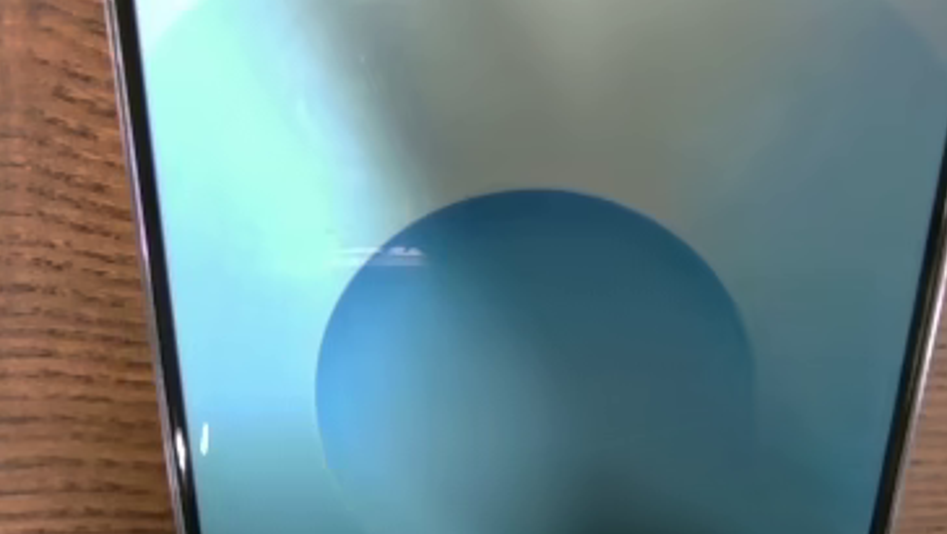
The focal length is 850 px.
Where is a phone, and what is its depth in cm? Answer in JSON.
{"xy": [550, 123], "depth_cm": 6.8}
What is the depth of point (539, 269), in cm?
7.2
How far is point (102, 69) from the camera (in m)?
0.075
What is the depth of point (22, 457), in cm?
8.7
